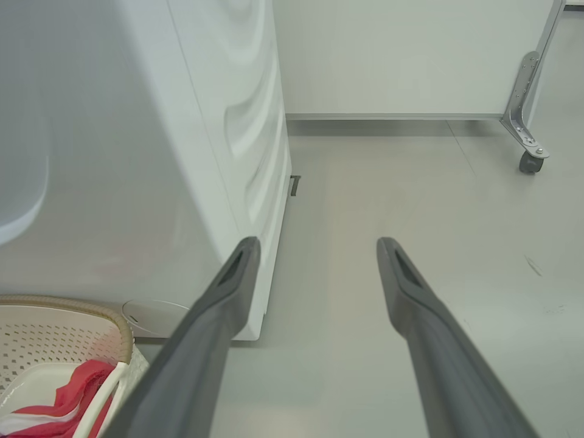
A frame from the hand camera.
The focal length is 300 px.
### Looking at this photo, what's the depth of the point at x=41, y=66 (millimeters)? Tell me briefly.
Roughly 186 mm from the viewpoint.

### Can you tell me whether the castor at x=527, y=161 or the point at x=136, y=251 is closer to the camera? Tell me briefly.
Closer: the point at x=136, y=251

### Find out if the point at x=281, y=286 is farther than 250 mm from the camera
yes

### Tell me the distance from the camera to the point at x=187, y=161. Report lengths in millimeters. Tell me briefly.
It's about 226 mm away.

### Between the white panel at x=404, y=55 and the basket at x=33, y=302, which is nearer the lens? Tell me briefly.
The basket is the nearer one.

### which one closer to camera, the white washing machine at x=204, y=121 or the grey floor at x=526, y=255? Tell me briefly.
The white washing machine, by the look of it.

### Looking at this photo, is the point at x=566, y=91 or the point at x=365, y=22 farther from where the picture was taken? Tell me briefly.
I'd go with the point at x=566, y=91.

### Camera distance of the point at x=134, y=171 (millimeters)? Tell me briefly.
That's 231 mm.

